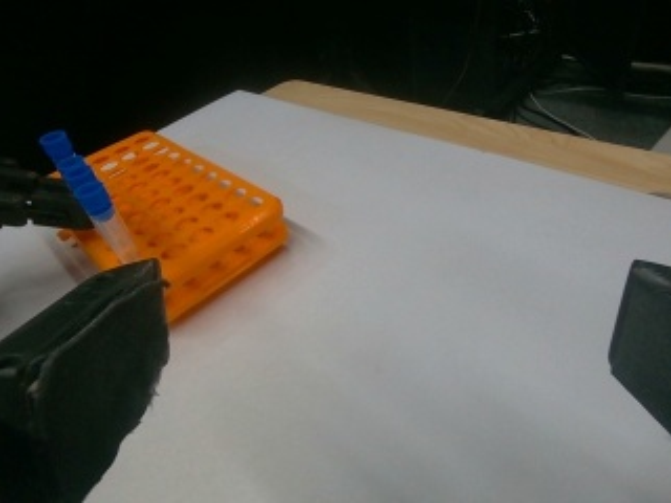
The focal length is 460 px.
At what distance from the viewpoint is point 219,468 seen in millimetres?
240

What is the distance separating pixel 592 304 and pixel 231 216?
0.816ft

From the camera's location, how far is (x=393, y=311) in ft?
0.98

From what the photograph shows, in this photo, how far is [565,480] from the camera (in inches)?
8.06

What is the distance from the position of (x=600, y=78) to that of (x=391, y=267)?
5.353 feet

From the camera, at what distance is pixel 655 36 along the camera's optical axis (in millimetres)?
1701

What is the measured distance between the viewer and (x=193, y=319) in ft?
1.07

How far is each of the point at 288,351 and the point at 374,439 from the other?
8.1cm

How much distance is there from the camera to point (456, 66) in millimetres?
1495

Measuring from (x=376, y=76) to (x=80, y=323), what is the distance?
66.94 inches

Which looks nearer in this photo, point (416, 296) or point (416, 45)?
point (416, 296)

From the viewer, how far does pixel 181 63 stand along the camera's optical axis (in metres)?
1.10

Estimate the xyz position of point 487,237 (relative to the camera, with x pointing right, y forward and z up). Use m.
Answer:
(0.113, 0.337, 0.010)

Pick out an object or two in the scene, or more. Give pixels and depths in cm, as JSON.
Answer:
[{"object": "white table", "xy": [443, 315], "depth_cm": 28.9}]

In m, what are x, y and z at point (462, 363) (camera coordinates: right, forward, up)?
(0.073, 0.261, -0.064)

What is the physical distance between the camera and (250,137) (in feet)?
1.77

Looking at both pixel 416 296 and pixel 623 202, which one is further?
pixel 623 202

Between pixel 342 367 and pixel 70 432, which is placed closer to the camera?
pixel 70 432
